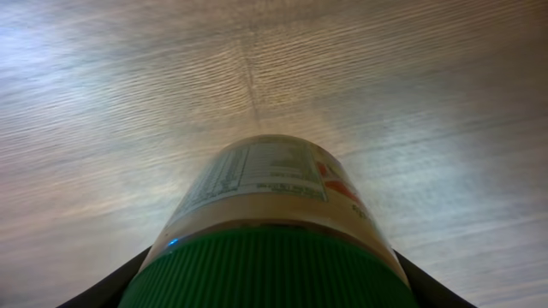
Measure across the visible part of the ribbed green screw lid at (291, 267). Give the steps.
Physical span ~ 5.4 cm
Edges: (146, 267), (387, 267)
Span in pixels = 387 - 146 = 241 px
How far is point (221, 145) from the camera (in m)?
0.208
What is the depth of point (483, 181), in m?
0.242
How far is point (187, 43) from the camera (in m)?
0.173
